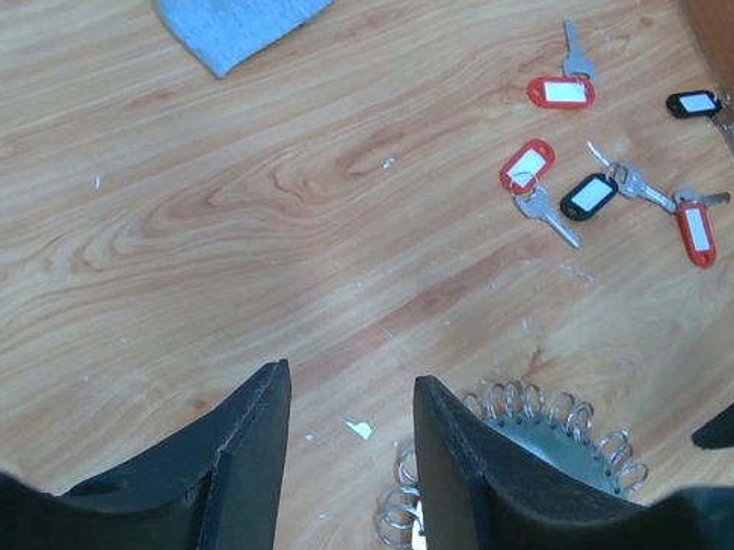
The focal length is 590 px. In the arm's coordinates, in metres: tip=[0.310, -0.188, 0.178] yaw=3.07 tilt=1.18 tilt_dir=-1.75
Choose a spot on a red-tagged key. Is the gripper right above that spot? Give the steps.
Red-tagged key: at (527, 166)
Spot straight below the gripper: (272, 435)
Offset right in the picture ≈ 0.156 m
Offset up in the picture ≈ 0.177 m
Picture right, in the arm's axes = (cos(yaw), sin(yaw)) = (cos(3.07), sin(3.07)) = (-0.997, 0.072)
Picture up, in the arm's axes = (-sin(yaw), cos(yaw)) = (-0.072, -0.997)
Move = offset right × picture right + offset up × picture up = 0.156 × (-0.997, 0.072) + 0.177 × (-0.072, -0.997) = (-0.168, -0.165) m
Target = tip + move = (0.310, -0.188) + (-0.168, -0.165) = (0.142, -0.353) m
Distance to move = √((-0.168)² + (-0.165)²) = 0.235 m
Lined up (within 0.02 m)? 0.235 ≥ 0.02, so no
